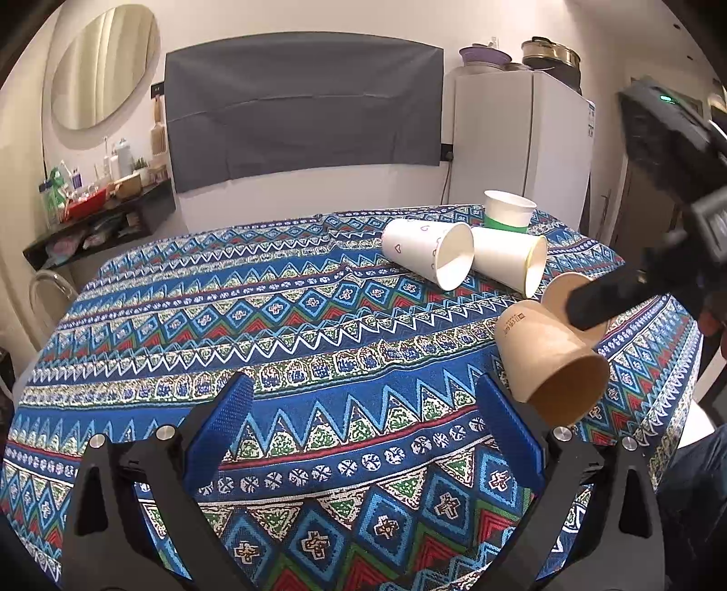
> The spot at 286,289 and the spot at 217,488: which one is nearer to the camera?
The spot at 217,488
> The spot at 508,177 and the spot at 339,486: which one is nearer to the camera?
The spot at 339,486
> The spot at 470,202 and the spot at 164,149: which one is nearer to the camera?
The spot at 164,149
> Distance of the spot at 176,323 from the lens?
23.5 cm
